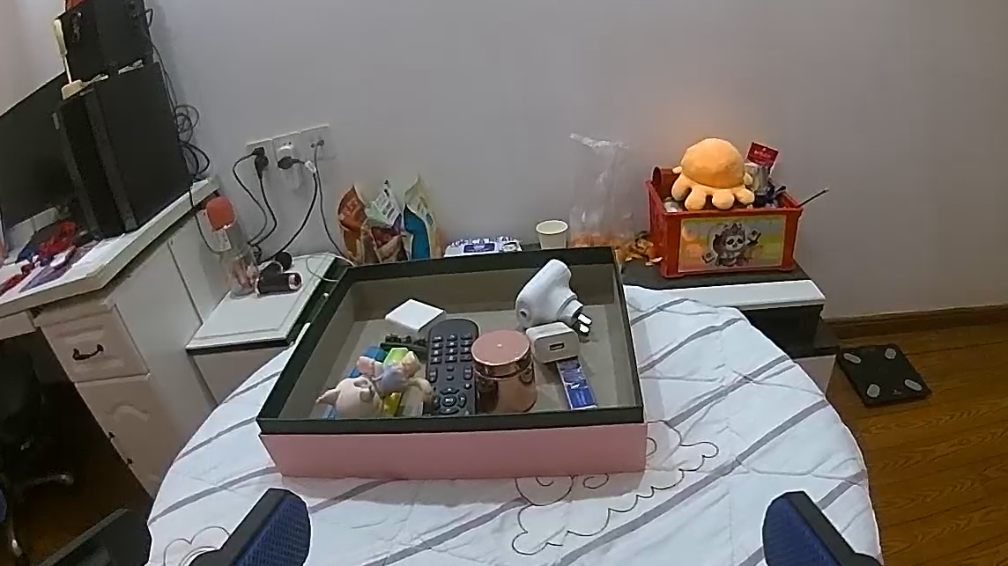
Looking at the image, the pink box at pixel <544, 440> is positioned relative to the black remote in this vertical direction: down.
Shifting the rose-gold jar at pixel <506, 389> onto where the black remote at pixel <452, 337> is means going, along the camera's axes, 0.050 m to the left, 0.040 m up and 0.057 m forward.
